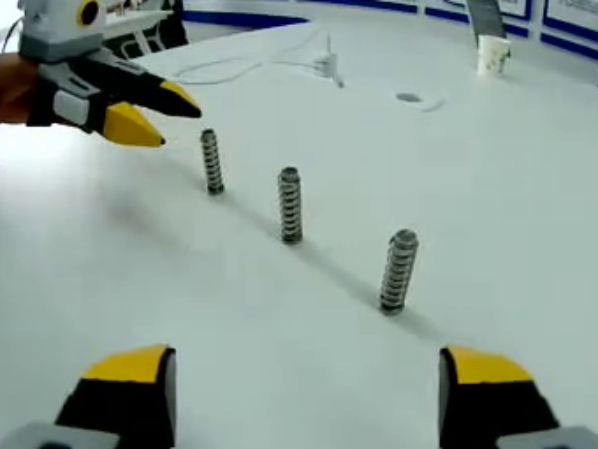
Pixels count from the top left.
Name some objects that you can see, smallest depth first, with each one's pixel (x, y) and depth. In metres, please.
1. metal spring: [403, 247], 0.184 m
2. metal spring: [289, 180], 0.242 m
3. metal spring: [210, 152], 0.305 m
4. white paper cup: [493, 51], 0.659 m

